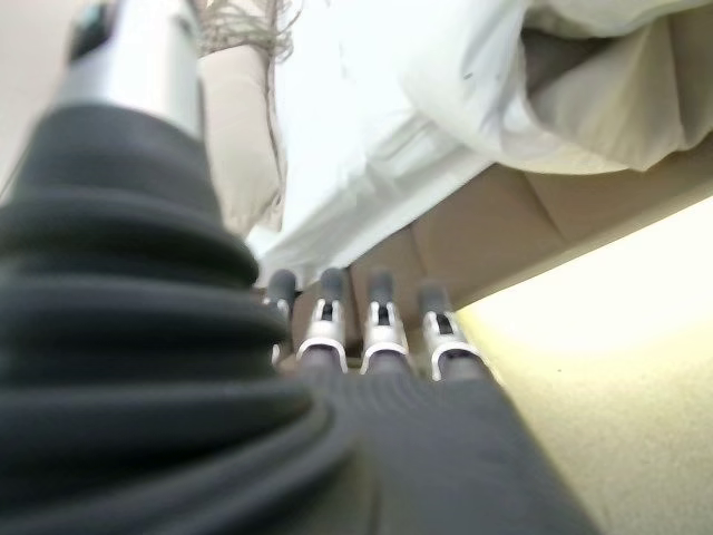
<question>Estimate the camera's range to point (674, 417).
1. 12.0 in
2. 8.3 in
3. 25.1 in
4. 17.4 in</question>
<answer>4. 17.4 in</answer>
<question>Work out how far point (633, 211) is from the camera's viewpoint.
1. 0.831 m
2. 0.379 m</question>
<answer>2. 0.379 m</answer>
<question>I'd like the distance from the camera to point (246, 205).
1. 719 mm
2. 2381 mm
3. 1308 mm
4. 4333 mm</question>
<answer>1. 719 mm</answer>
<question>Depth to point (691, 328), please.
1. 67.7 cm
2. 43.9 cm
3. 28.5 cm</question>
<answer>2. 43.9 cm</answer>
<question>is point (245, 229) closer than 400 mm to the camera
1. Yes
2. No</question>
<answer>2. No</answer>
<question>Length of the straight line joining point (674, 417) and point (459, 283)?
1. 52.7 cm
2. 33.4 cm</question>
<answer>2. 33.4 cm</answer>
